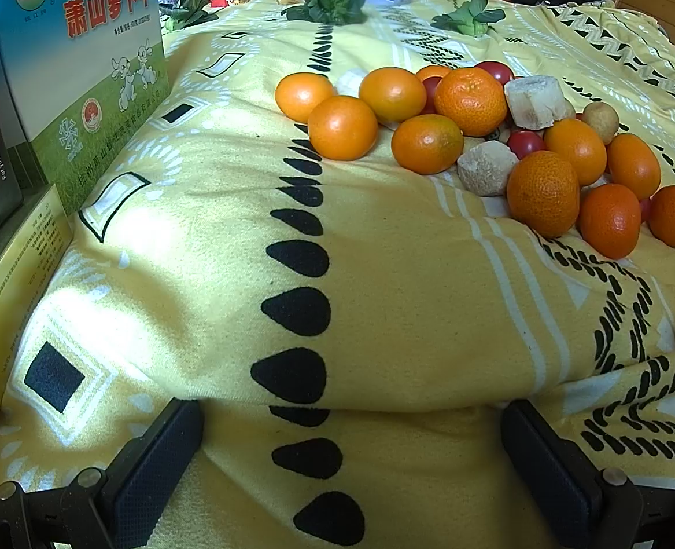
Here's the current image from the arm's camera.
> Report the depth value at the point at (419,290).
10.3 cm.
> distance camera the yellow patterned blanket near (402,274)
10.7 cm.
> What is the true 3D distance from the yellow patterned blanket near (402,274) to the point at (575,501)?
7.9 cm.
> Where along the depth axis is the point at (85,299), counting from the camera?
9.6 cm.
